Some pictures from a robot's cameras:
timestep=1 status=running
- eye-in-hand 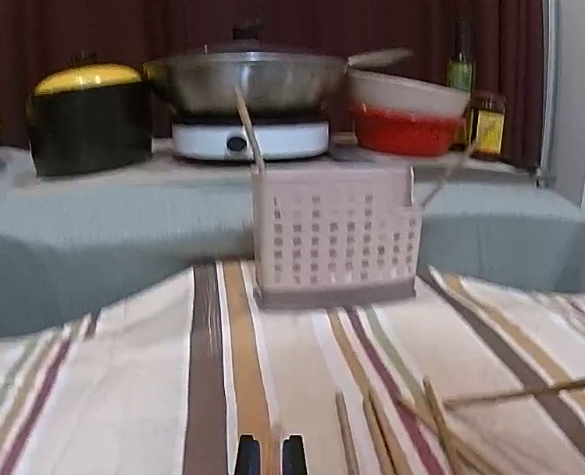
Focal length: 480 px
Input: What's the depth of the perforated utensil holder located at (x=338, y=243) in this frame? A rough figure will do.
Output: 0.51 meters
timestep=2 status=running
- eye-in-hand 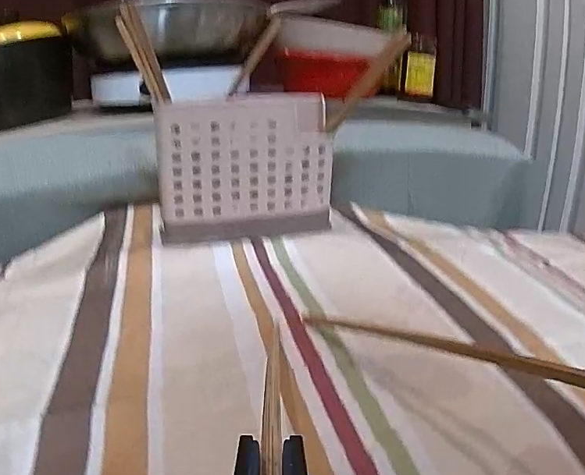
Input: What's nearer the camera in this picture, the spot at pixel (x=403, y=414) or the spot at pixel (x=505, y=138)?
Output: The spot at pixel (x=403, y=414)
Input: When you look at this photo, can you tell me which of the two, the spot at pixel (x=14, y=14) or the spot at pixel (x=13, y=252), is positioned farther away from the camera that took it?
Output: The spot at pixel (x=14, y=14)
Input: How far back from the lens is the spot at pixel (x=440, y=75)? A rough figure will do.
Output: 1.05 meters
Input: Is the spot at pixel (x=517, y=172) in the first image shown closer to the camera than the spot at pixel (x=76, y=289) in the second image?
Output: No
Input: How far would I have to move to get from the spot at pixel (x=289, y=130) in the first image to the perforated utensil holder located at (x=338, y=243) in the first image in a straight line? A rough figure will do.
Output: 0.25 meters
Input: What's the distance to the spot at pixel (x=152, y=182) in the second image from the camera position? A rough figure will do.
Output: 0.61 meters
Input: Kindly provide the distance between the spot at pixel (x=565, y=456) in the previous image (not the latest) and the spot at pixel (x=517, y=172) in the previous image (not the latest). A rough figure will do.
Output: 0.61 meters
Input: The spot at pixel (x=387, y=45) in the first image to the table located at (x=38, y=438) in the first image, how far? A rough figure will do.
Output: 1.14 meters
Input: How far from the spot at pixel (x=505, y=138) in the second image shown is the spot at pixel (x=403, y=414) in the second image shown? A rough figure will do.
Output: 1.04 meters
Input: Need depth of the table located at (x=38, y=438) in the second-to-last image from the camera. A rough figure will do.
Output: 0.30 meters
